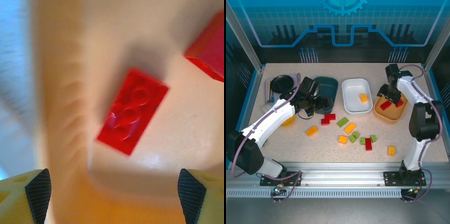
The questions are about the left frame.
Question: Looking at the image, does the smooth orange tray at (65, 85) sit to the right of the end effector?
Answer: No

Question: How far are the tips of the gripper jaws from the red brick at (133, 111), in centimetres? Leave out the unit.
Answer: 6.4

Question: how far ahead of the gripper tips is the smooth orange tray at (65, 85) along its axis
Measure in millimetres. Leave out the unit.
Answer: 65

